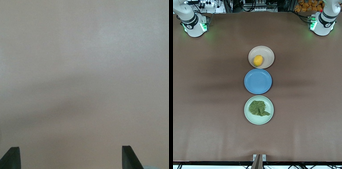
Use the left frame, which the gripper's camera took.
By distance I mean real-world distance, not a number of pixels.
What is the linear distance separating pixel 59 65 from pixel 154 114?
370 mm

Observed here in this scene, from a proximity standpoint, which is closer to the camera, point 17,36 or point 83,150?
point 17,36

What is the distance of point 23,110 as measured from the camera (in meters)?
0.62

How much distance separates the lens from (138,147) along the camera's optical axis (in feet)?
2.04

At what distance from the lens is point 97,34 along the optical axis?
569 millimetres

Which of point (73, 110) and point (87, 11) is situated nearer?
point (87, 11)

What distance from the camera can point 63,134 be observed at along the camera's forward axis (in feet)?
2.06

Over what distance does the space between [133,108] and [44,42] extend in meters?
0.38

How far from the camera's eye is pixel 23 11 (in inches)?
22.43

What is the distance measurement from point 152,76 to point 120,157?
1.036 ft

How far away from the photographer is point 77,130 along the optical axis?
0.62 meters

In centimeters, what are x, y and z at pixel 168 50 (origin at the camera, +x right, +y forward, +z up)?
(27.4, 56.5, 11.3)

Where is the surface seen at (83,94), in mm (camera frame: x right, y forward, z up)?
(-5, 603, -36)

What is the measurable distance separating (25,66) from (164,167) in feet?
2.04

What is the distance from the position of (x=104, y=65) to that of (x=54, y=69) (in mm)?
171

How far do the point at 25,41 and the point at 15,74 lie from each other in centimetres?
12.3

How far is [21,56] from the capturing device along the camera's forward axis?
59.3 centimetres

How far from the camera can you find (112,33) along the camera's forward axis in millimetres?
566

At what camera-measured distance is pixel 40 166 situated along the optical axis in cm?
65.4

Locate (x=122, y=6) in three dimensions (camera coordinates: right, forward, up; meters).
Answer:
(0.122, 0.552, 0.248)
